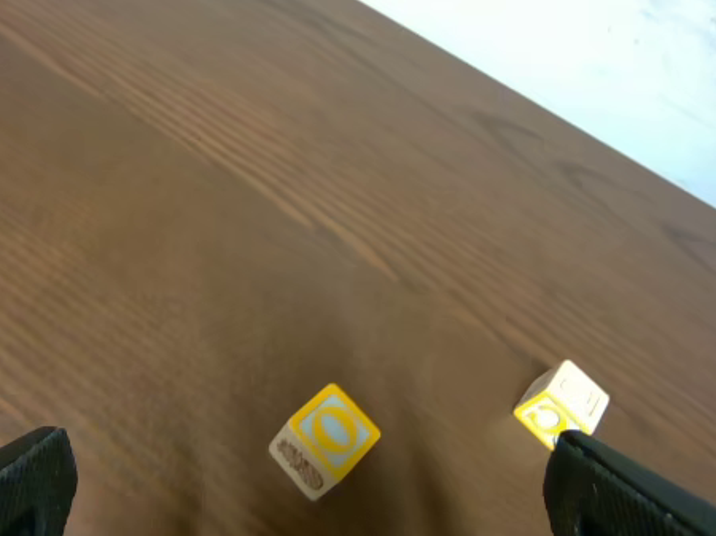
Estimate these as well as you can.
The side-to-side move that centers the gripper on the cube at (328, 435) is 0.9 centimeters right.
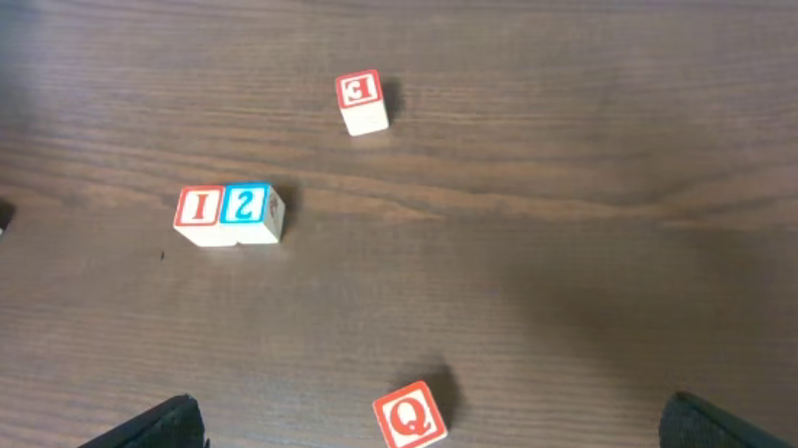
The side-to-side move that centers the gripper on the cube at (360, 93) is 4.6 centimeters left.
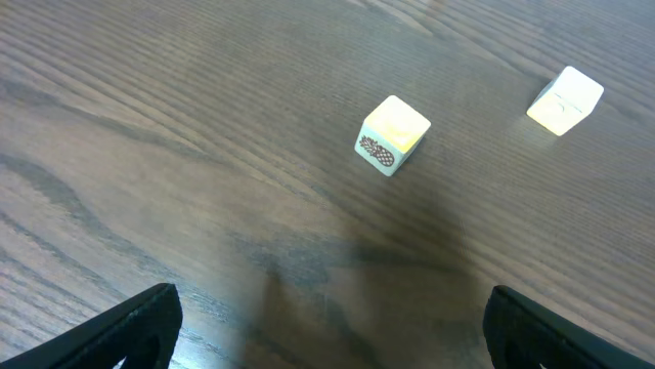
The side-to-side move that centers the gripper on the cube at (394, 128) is 3.6 centimeters right.
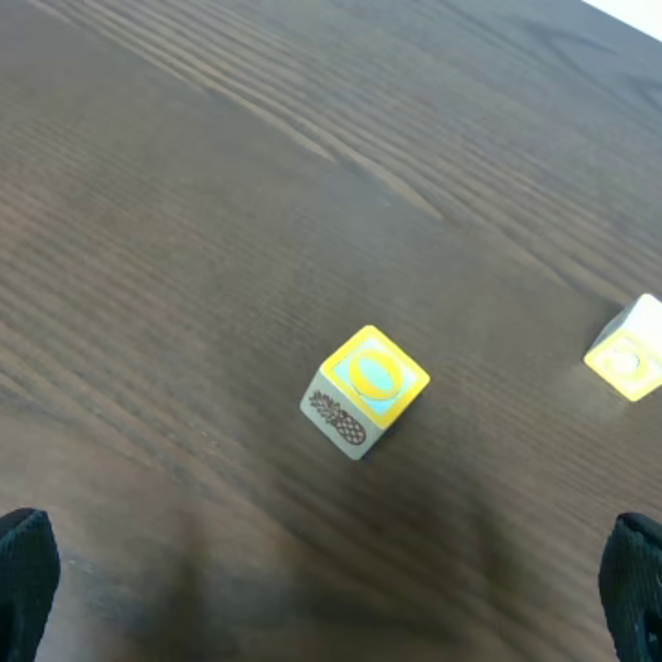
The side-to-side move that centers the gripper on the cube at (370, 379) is 1.6 centimeters right.
